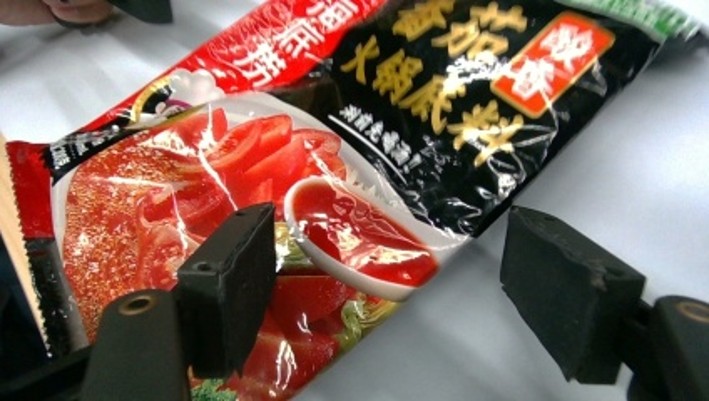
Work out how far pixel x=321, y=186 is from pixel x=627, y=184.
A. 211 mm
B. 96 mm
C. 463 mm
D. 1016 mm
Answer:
B
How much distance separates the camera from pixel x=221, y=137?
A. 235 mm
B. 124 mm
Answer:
B
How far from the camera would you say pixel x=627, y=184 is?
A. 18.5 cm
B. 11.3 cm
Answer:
B
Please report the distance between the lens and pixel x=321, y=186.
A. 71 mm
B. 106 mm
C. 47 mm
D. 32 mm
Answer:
B
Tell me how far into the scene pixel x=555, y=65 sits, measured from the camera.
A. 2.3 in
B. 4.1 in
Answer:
B
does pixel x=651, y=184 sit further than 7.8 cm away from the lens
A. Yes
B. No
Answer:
A
